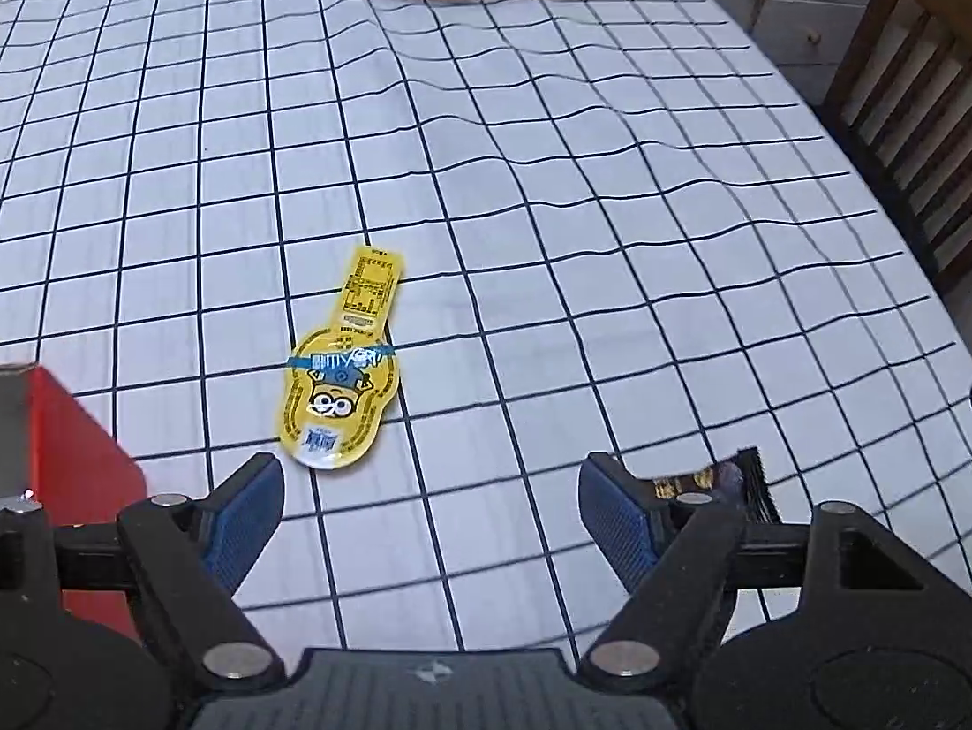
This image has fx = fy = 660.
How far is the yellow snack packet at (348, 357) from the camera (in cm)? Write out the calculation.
True size ~ 5.0 cm
Endpoints: (302, 336), (398, 381)
Size in pixels = sqrt((398 - 302)**2 + (381 - 336)**2) = 106 px
Depth = focal length * true size / size in pixels = 660 * 5.0 / 106 = 31.1 cm
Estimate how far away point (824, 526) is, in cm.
8.0
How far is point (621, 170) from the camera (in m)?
0.397
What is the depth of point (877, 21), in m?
0.821
